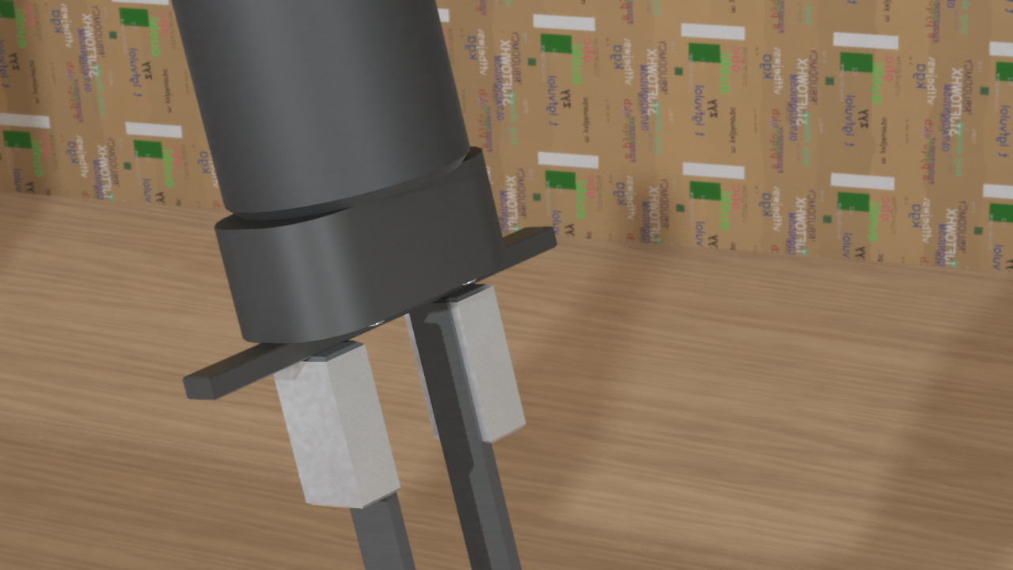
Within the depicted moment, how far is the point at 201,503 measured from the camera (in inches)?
104.97

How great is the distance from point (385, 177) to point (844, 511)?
196.8 cm

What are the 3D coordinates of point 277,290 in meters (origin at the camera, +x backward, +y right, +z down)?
(-0.693, -0.057, 0.001)

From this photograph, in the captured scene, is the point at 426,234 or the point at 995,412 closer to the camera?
the point at 426,234

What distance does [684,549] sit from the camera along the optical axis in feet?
8.408

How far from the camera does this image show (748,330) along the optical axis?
293.7 cm

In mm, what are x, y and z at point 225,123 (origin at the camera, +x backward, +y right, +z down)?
(-694, -70, -40)

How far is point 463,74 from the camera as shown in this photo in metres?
3.094

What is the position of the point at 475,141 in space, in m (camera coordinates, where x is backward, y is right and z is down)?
(-3.128, -0.035, -0.162)

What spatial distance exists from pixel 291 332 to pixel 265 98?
59mm

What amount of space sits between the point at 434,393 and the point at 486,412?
0.057ft

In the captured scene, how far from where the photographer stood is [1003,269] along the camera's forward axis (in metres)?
3.036

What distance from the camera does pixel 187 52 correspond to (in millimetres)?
700

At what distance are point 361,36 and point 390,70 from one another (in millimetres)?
12

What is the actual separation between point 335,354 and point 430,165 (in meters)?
0.054

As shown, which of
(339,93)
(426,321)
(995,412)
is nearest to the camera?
(339,93)

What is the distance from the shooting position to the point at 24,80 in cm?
324.2

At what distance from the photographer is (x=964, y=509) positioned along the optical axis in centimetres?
260.5

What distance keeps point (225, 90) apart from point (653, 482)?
2006mm

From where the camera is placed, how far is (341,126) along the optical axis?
68.3 cm

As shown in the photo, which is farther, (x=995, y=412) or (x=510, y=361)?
(x=995, y=412)

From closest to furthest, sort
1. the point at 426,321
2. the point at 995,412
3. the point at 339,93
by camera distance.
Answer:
the point at 339,93
the point at 426,321
the point at 995,412
